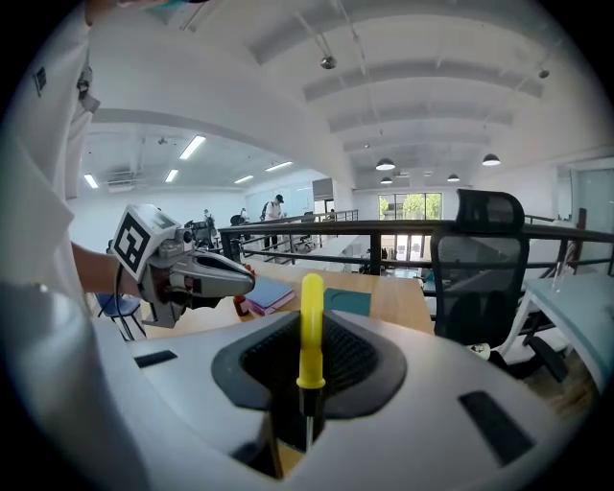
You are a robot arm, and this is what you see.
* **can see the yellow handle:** Yes
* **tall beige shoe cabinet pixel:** No tall beige shoe cabinet visible
